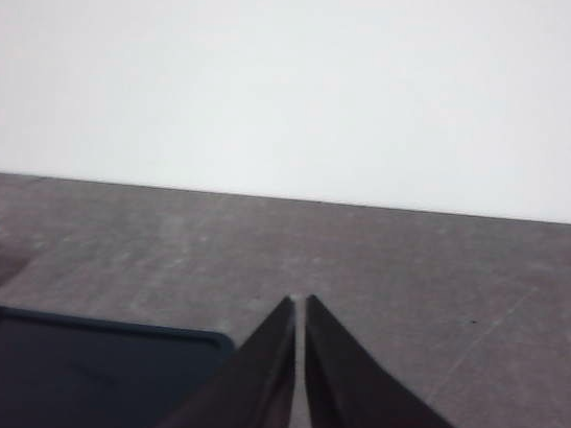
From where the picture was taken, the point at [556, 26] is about 60.6 cm away.
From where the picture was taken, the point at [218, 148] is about 73.9 cm away.
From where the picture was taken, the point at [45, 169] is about 79.5 cm away.
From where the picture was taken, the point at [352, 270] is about 56.7 cm away.
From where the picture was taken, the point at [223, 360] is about 41.2 cm away.
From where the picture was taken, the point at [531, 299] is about 52.9 cm away.
